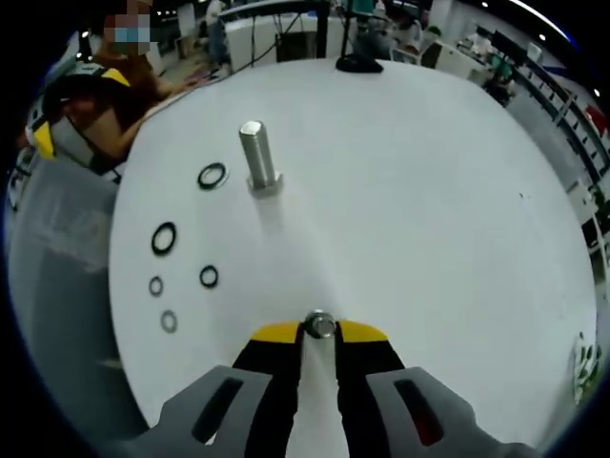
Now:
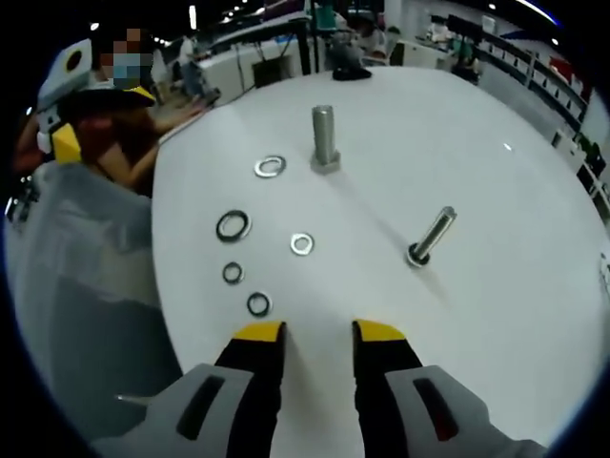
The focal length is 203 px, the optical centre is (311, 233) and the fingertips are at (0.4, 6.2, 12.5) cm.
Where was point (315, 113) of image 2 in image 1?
[244, 134]
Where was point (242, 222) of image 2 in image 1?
[171, 237]
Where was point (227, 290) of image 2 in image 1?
[150, 300]
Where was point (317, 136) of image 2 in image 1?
[250, 159]
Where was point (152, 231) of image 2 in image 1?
[113, 222]
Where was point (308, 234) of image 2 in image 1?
[217, 265]
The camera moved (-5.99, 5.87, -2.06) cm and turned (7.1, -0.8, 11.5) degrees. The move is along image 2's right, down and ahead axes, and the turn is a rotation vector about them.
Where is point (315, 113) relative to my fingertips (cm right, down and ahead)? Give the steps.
In image 1: (244, 134)
Lens distortion: too large to triangulate
Depth by eye ≈ 15.1 cm
Right of the camera ≈ 0.3 cm
Down from the camera ≈ -10.2 cm
Offset = (right, down, depth) − fingertips = (0.3, -10.2, 15.1) − (0.4, 6.2, 12.5) = (-0.1, -16.4, 2.6) cm
Between the fingers? no
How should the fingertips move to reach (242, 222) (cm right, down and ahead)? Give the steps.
In image 1: (171, 237)
Lens distortion: too large to triangulate
Depth by eye ≈ 17.8 cm
Right of the camera ≈ -6.4 cm
Down from the camera ≈ -0.9 cm
Offset = (right, down, depth) − fingertips = (-6.4, -0.9, 17.8) − (0.4, 6.2, 12.5) = (-6.8, -7.1, 5.3) cm
Between the fingers? no
